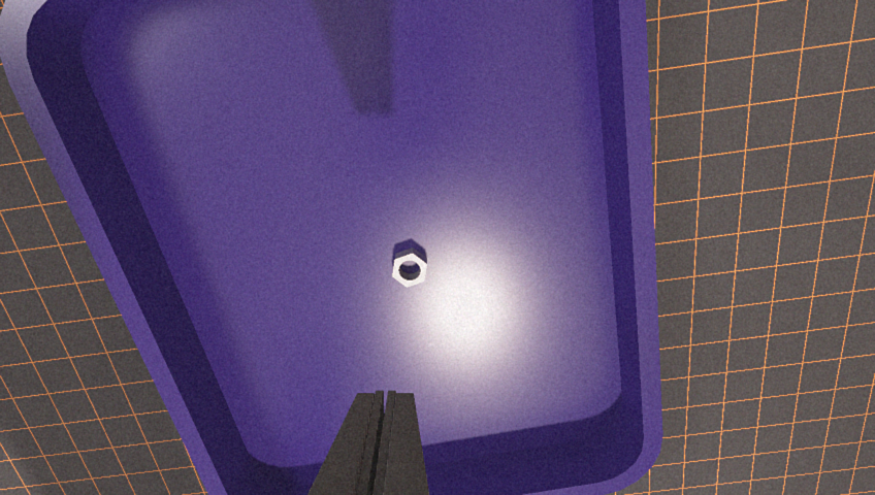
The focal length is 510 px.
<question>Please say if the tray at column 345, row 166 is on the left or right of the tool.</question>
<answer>Left</answer>
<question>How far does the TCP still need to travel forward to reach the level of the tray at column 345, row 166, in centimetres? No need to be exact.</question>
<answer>Roughly 10 cm</answer>
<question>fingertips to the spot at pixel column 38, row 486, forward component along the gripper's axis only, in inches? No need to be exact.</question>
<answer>Roughly 4 in</answer>
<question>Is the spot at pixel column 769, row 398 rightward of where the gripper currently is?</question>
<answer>Yes</answer>
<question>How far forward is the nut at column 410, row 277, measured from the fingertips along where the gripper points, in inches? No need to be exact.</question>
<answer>Roughly 4 in</answer>
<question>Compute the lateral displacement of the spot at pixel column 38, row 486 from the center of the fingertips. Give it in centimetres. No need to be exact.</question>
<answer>19 cm left</answer>
